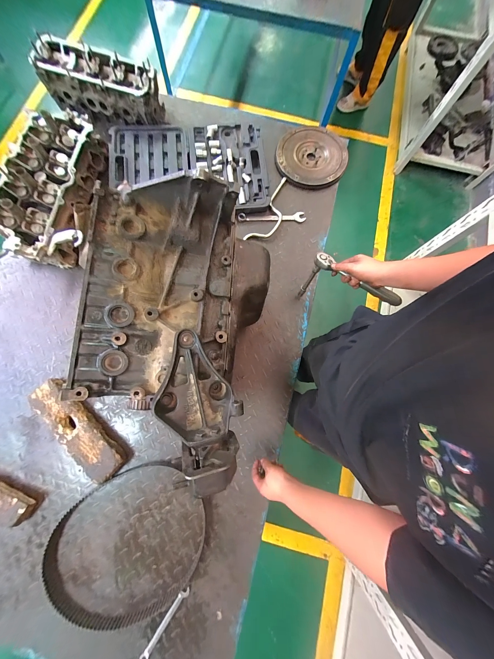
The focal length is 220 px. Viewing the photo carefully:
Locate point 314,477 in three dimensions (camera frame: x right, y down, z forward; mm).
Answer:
(381, 834, 1227)

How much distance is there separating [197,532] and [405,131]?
2676mm

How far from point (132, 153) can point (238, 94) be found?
1.53m

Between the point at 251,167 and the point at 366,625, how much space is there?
214.0cm

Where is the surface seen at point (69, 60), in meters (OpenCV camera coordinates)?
(-0.641, -0.969, 0.785)

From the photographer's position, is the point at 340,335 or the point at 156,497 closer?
the point at 340,335

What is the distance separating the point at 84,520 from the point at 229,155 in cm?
123.1

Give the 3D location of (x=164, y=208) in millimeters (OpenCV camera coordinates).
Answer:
(-178, -263, 472)

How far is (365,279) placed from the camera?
526 millimetres

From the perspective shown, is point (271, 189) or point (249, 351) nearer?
point (249, 351)

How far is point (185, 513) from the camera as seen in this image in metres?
0.59

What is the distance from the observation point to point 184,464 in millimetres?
321

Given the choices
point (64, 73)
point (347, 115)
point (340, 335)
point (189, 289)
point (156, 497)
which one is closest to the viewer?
point (189, 289)

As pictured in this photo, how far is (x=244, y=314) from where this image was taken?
22.02 inches

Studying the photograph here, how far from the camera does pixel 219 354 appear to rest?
44.7cm

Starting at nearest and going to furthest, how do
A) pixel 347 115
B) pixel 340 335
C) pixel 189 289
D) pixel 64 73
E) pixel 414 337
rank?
1. pixel 414 337
2. pixel 189 289
3. pixel 340 335
4. pixel 64 73
5. pixel 347 115

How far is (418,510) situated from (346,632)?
1.58m

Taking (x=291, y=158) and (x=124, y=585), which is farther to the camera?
(x=291, y=158)

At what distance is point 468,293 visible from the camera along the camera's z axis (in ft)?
0.75

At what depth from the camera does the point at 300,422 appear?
666mm

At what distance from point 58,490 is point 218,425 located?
0.59 meters

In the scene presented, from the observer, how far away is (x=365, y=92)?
5.459 ft

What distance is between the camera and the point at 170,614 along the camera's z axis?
21.16 inches
